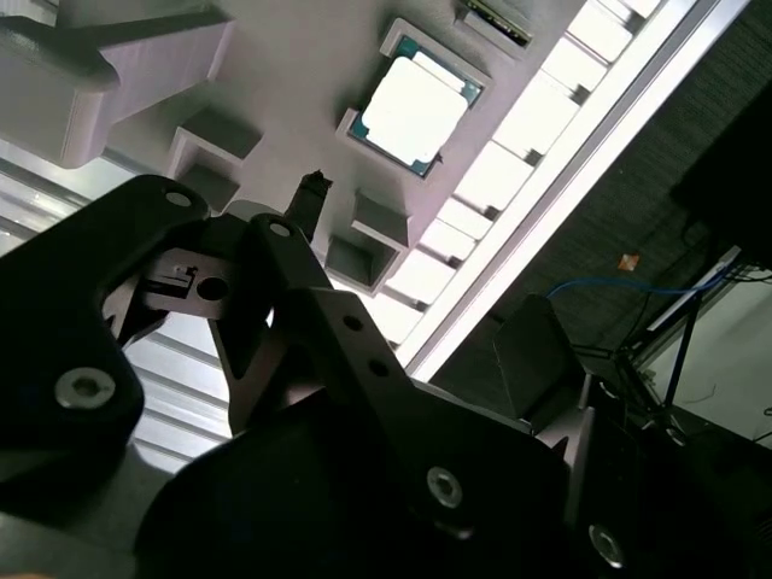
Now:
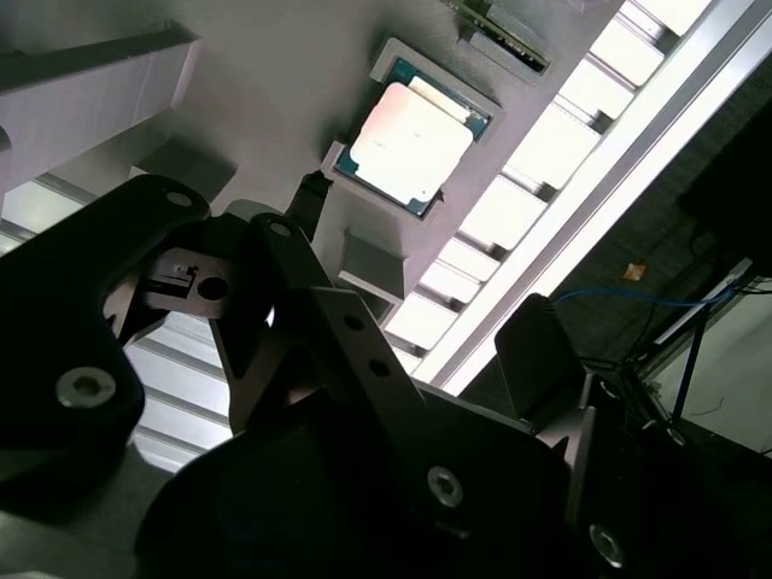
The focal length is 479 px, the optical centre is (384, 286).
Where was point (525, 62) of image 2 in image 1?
[511, 38]
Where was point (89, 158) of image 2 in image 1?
[133, 125]
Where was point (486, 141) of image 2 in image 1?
[479, 109]
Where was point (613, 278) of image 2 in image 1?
[608, 268]
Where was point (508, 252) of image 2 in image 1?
[499, 212]
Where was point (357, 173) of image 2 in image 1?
[368, 136]
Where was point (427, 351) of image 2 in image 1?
[428, 306]
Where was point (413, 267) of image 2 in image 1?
[415, 224]
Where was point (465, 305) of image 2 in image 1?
[461, 262]
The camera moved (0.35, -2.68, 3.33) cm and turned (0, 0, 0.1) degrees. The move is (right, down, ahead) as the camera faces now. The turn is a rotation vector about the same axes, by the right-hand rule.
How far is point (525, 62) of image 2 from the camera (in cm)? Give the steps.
Match in image 1: (511, 38)
Lens distortion: small
With the camera's turn undone = (511, 38) rotated by (0, 0, -0.1) degrees = (511, 38)
Shift in y = 38 - 62 = -24 px
Pixels from centre = 38 - 286 = -248 px
Depth = (focal length · move down - pixels from centre · move ahead) / shift = (479 · (-2.68) - (-248) · 3.33) / (-24) = (-1283.72 - (-825.84)) / (-24) = -457.88 / (-24) = 19.1 cm
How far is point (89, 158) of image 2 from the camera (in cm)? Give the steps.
Match in image 1: (133, 125)
Lens distortion: small
With the camera's turn undone = (133, 125) rotated by (0, 0, -0.1) degrees = (133, 125)
Shift in x = 133 - 89 = 44 px
Pixels from centre = 133 - 384 = -251 px
Depth = (focal length · move right - pixels from centre · move ahead) / shift = (479 · 0.35 - (-251) · 3.33) / 44 = (167.65 - (-835.83)) / 44 = 1003.48 / 44 = 22.8 cm
